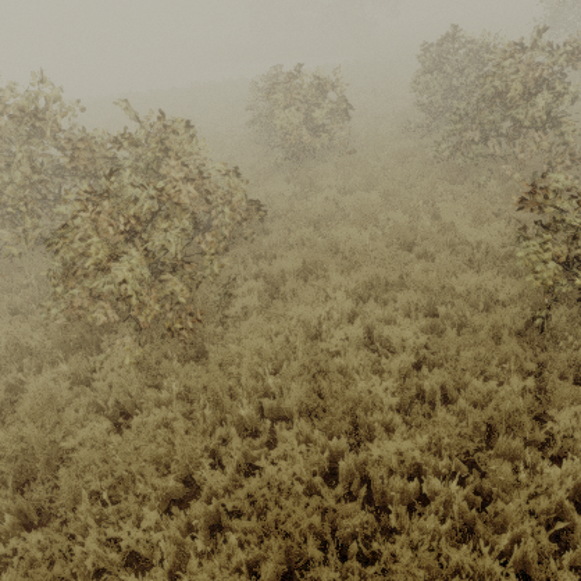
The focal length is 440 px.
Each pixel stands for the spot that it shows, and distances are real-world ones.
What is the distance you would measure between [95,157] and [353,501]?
5.98 meters

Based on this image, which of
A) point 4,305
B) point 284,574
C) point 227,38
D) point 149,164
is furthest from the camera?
point 227,38

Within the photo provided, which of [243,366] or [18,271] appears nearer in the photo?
[243,366]

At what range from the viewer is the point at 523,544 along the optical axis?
349 centimetres

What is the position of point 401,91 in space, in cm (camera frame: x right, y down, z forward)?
(472, -852, 1796)

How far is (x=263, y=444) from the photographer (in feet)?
16.2

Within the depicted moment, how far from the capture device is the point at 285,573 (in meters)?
3.94

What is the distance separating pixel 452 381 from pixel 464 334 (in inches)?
33.1

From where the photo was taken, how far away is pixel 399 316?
6.02 meters

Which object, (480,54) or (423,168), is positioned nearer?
(423,168)

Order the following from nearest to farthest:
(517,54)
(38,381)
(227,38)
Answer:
(38,381), (517,54), (227,38)

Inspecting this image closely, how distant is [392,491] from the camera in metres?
4.10

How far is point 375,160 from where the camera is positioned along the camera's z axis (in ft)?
37.3

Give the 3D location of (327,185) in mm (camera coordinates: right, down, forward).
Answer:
(861, -2417, 9907)

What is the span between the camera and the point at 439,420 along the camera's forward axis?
421 centimetres

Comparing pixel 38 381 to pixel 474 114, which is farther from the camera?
pixel 474 114

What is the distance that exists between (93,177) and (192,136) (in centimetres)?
180

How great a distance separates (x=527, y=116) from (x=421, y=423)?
660cm

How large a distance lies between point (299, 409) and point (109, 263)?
2.84m

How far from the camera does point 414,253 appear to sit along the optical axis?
7.47 metres
